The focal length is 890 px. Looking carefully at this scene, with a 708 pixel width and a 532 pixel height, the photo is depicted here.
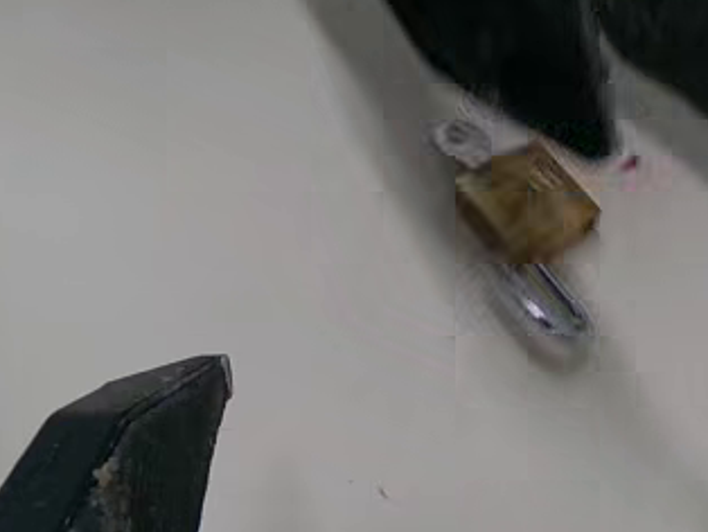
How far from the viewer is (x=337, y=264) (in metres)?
0.19

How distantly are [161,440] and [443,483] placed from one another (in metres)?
0.09

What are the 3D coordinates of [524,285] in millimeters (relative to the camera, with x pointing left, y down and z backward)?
(-36, 4, -187)

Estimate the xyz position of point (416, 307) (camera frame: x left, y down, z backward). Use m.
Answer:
(-0.013, 0.009, -0.185)

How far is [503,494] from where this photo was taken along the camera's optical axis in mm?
164

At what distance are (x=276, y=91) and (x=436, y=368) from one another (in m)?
0.08

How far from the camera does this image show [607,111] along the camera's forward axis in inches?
6.42

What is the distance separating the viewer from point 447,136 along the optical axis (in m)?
0.21

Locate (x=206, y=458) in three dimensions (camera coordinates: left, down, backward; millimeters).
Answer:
(16, 21, -98)

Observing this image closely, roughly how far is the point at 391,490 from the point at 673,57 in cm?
11.1

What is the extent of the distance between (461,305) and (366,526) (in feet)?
0.17

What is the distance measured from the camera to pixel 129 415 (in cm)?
7.9

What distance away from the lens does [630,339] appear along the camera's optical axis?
0.18m

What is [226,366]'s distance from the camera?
0.11 metres

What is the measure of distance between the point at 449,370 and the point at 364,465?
0.086ft

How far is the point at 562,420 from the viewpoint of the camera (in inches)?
6.78

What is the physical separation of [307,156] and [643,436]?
0.316ft

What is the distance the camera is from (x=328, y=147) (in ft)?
0.68
